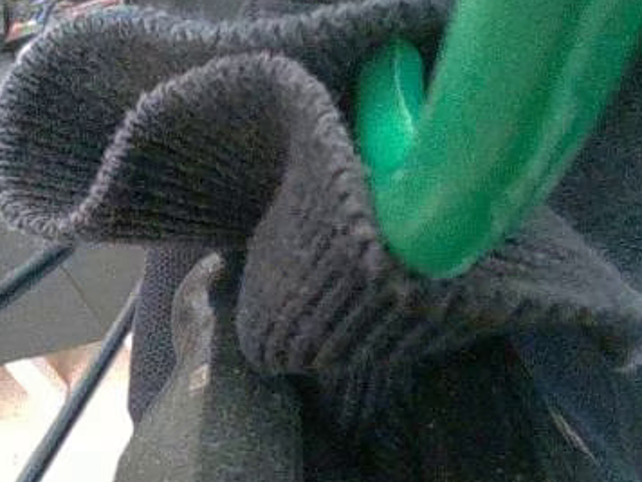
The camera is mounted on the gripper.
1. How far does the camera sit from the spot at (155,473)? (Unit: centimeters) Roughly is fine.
6 cm from the camera.
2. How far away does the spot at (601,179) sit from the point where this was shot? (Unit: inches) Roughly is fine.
Estimated at 3 in.
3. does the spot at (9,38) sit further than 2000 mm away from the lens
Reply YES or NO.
NO
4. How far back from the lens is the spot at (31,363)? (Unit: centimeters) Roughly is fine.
About 106 cm from the camera.
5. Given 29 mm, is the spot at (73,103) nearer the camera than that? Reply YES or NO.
NO
